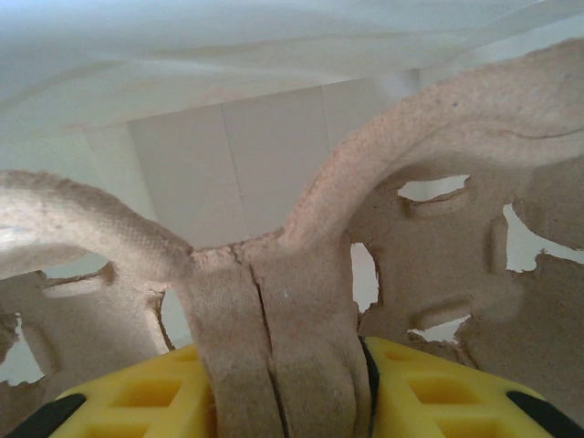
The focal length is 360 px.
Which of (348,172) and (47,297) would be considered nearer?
(348,172)

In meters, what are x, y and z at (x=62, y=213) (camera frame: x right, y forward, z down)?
(-0.039, 0.061, -0.001)

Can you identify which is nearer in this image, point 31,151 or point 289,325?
point 289,325

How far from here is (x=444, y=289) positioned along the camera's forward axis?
0.10 m

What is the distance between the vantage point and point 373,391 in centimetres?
7.0

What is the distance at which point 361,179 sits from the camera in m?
0.06

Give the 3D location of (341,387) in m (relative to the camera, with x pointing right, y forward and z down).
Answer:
(0.010, 0.064, 0.030)

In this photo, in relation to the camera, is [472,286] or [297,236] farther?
[472,286]

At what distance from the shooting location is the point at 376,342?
8.3cm

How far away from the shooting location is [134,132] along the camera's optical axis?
248mm

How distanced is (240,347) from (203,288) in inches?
0.49

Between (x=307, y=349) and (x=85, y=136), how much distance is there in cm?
25.0

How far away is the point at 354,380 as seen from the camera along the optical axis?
0.220 ft

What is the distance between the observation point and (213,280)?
6.5 centimetres

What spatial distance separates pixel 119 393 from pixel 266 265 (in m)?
0.04

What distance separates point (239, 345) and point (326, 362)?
0.02 meters

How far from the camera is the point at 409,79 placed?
0.23 metres

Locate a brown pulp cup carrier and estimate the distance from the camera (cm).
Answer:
[275,311], 6.4 cm
